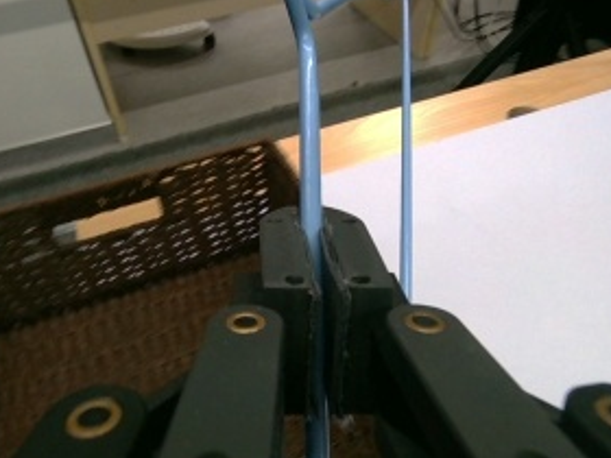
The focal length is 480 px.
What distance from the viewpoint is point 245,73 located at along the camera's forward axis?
1.719 meters

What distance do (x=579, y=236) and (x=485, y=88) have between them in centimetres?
26.4

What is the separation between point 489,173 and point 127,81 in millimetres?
1524

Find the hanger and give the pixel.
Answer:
(310,164)

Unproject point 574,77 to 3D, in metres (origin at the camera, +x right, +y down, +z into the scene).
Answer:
(0.352, -0.200, 0.653)

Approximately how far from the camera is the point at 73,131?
138.3 cm

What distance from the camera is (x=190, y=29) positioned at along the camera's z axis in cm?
172.9

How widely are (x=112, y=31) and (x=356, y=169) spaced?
42.04 inches

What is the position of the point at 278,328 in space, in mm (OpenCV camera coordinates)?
(-4, 15, 70)

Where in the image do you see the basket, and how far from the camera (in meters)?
(49, 286), 0.357 meters

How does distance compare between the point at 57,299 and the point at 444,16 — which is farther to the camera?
the point at 444,16

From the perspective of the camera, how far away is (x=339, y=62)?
5.863ft

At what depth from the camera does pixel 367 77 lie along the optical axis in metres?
1.726

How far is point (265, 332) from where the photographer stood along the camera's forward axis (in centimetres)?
6.9

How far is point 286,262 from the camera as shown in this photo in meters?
0.085

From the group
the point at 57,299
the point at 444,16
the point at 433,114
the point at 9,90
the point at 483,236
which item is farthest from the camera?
the point at 444,16

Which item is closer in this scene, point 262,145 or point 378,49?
point 262,145

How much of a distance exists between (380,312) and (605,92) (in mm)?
654

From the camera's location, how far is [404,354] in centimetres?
6.7
